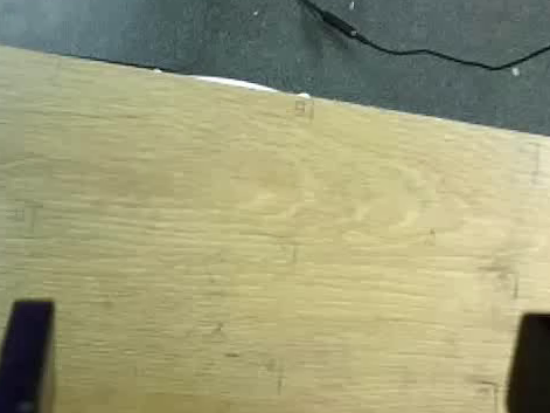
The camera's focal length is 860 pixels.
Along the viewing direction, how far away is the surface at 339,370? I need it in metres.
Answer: 0.448 m.
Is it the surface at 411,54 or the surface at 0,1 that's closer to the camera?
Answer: The surface at 0,1.
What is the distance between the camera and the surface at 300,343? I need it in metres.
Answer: 0.440 m.
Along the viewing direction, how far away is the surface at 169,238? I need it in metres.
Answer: 0.414 m.
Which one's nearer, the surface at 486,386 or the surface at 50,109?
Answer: The surface at 50,109.
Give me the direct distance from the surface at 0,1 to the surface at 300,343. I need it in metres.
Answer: 0.847 m.
